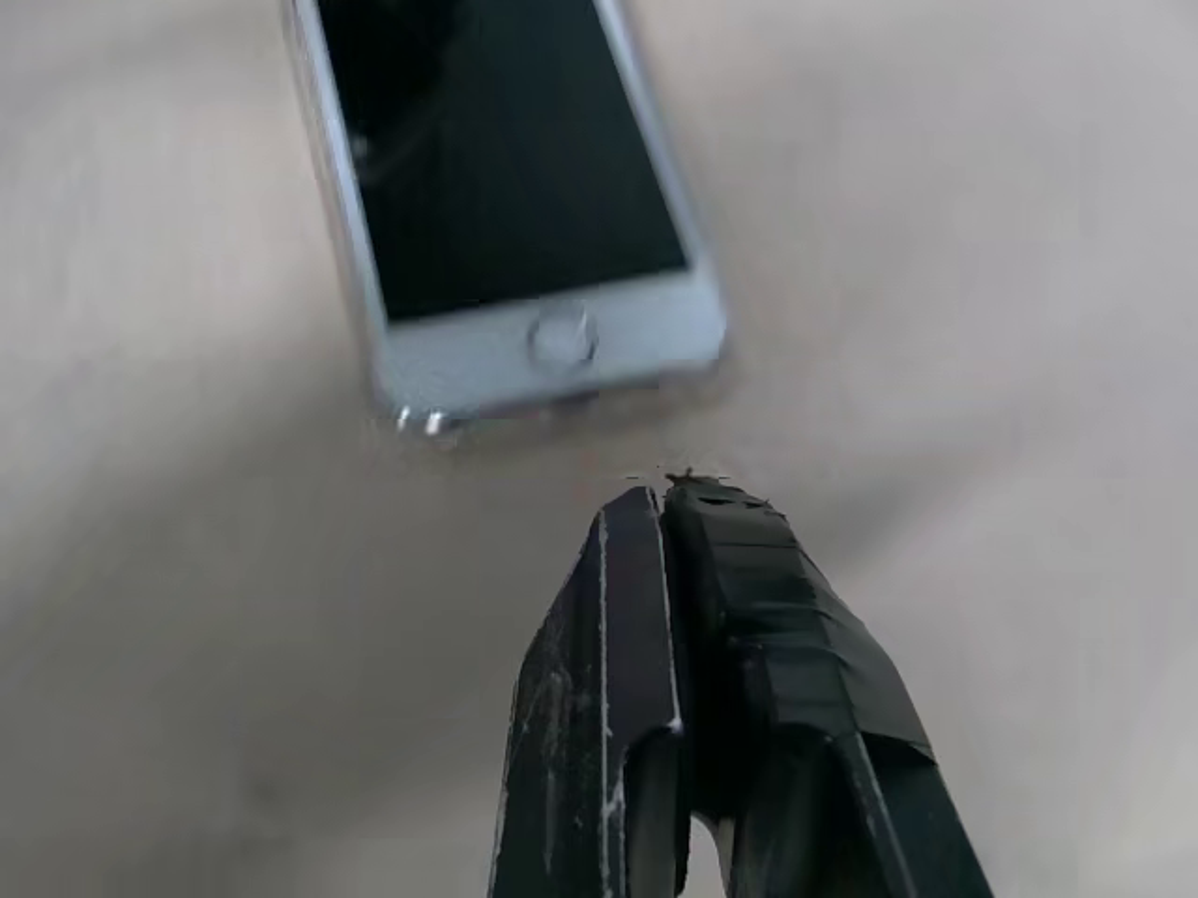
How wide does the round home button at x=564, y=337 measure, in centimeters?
1.1cm.
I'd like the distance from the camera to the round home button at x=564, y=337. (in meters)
0.125m.
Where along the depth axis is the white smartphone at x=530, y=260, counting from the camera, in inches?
4.9in.
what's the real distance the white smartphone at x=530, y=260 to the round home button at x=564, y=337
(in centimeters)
1.4cm.
